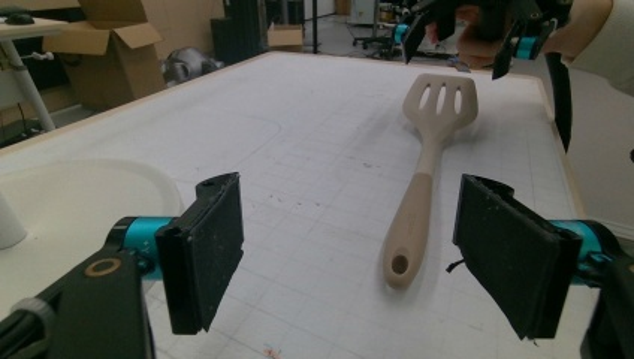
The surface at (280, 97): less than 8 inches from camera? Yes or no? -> No.
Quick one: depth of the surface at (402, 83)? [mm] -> 511 millimeters.
